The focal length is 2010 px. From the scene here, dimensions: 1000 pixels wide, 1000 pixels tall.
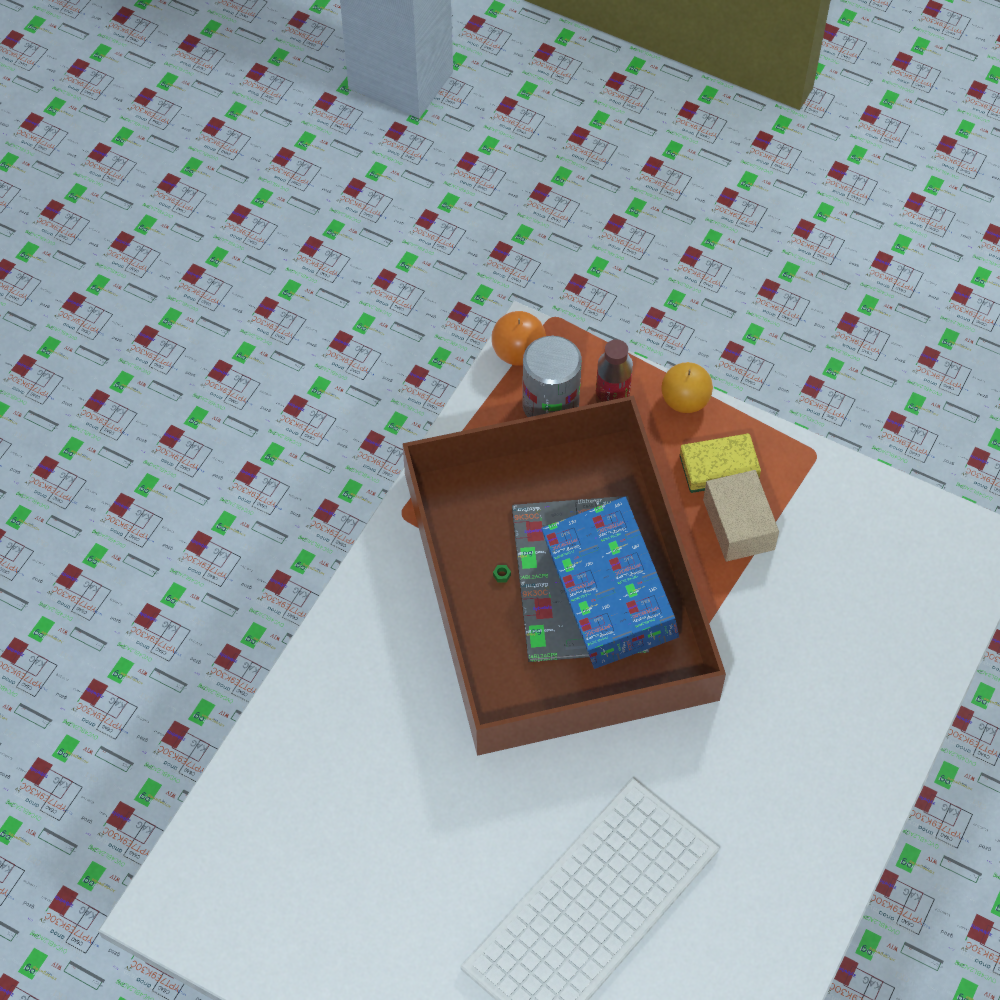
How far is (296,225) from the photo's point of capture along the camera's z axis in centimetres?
390.7

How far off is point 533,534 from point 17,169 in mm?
1903

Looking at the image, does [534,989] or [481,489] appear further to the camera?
[481,489]

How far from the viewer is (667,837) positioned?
2.309 meters

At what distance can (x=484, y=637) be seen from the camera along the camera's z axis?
2453 millimetres

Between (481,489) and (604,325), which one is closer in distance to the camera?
(481,489)

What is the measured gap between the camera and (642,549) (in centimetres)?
241.2

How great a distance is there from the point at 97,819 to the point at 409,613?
105.8cm

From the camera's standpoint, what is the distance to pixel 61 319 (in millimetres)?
3795

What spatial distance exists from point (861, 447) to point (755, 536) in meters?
1.237

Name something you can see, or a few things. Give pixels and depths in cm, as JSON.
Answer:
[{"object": "sponge", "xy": [717, 459], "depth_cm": 255.4}, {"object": "can", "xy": [551, 376], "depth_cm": 251.6}]

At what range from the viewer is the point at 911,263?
151.97 inches

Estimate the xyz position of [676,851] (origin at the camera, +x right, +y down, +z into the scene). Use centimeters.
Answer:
(20.2, 40.3, 230.1)

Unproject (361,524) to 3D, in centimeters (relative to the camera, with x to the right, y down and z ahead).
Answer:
(-24.6, 4.4, 357.1)

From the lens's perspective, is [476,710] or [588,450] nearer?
[476,710]

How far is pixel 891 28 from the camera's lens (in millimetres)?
4164

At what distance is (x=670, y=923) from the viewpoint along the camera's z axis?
7.466 ft

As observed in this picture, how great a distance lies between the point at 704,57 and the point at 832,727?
80.12 inches
